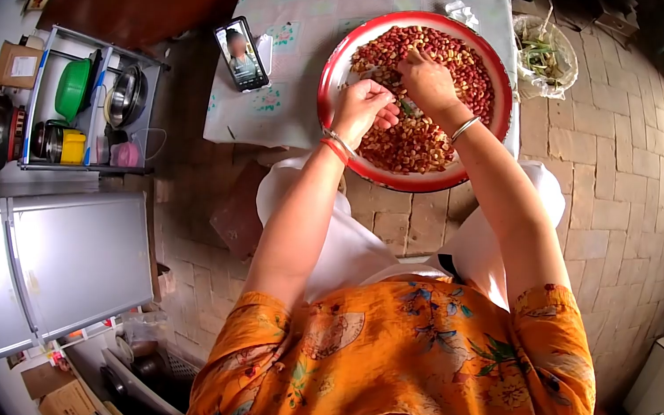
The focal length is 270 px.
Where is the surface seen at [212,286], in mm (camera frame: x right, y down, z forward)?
(-577, 379, 1175)

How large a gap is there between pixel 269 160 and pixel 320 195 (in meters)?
0.676

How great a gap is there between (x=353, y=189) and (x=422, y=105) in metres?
0.556

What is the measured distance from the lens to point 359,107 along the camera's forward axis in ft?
1.197

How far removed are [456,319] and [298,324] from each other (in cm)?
18.3

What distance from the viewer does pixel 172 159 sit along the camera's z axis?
1238mm

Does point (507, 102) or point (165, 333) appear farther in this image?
point (165, 333)

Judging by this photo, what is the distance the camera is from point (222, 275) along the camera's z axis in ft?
3.742

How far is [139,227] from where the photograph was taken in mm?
963

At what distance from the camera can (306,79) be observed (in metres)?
0.518

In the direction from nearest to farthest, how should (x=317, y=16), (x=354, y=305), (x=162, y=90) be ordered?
(x=354, y=305) → (x=317, y=16) → (x=162, y=90)

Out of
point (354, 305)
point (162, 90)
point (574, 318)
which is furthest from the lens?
point (162, 90)

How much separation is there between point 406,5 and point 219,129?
0.504 meters

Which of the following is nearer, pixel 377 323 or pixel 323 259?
pixel 377 323

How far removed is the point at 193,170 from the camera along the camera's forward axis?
1.189m

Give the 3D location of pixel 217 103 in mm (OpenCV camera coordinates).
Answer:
(-285, -249, 590)

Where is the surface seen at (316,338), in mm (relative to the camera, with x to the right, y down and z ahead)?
(-19, 138, 264)

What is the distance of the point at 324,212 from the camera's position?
0.392 meters

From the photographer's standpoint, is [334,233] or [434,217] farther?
[434,217]

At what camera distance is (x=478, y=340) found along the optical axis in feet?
0.727

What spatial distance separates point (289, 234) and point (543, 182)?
384 mm

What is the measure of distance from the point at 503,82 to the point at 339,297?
1.442 feet

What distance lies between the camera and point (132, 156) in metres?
1.157
